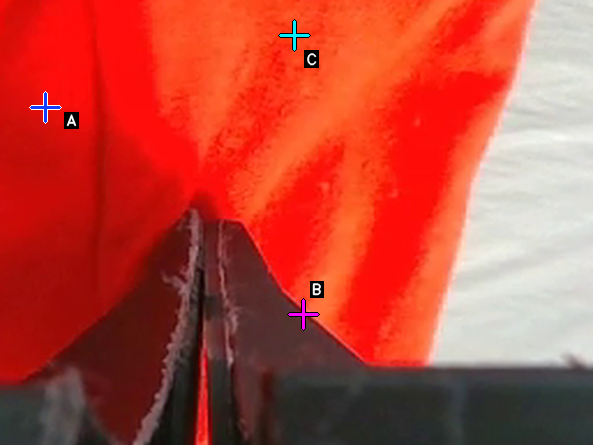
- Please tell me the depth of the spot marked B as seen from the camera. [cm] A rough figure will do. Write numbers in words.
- ten centimetres
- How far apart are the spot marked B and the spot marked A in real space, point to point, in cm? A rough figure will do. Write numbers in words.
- five centimetres
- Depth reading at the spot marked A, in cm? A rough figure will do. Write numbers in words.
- twelve centimetres
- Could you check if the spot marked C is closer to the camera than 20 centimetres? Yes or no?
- yes
